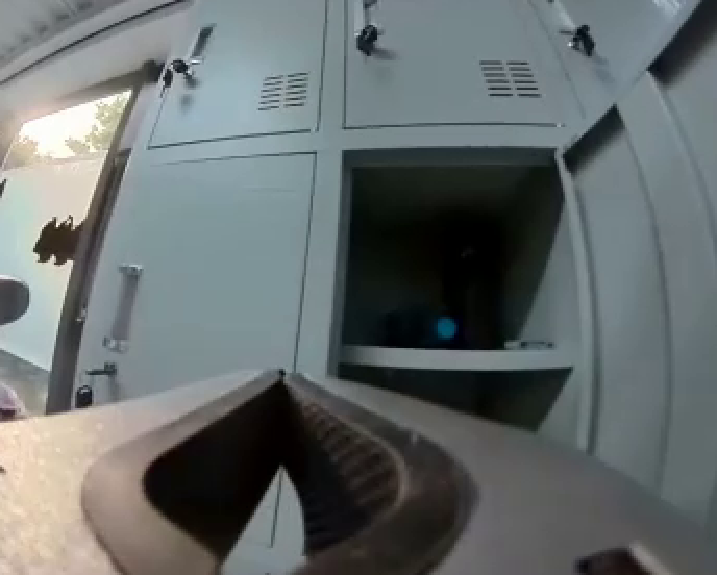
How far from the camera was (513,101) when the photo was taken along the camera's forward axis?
1.052 feet

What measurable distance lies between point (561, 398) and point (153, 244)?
19.90 inches

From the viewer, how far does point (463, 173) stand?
36.5cm

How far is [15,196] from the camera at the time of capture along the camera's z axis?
127.8 centimetres

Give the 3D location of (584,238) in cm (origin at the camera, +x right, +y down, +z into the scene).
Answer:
(22.6, -3.9, 29.1)

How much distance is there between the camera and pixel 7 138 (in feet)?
4.574

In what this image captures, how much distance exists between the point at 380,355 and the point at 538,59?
1.342ft

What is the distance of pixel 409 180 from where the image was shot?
1.243 feet

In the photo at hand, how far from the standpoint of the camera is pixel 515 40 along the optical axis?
0.334m

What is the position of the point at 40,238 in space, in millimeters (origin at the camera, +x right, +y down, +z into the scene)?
(-1747, -191, 1200)

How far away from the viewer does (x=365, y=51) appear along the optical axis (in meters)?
0.321

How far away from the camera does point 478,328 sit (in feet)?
1.632

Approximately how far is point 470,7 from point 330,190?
0.360 metres

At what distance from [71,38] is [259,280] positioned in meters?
2.237

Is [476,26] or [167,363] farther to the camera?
[476,26]

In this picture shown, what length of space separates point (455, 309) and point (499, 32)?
0.410m

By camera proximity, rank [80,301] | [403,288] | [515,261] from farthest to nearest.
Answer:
[80,301] → [403,288] → [515,261]

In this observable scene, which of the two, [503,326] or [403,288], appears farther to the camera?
[403,288]

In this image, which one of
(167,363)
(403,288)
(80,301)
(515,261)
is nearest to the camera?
(167,363)

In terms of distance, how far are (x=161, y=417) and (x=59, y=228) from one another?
6.298 feet

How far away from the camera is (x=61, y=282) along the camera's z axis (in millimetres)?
1138

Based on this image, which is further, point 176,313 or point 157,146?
point 157,146

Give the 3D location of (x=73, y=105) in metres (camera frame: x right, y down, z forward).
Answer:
(-1.940, -1.205, 1.375)
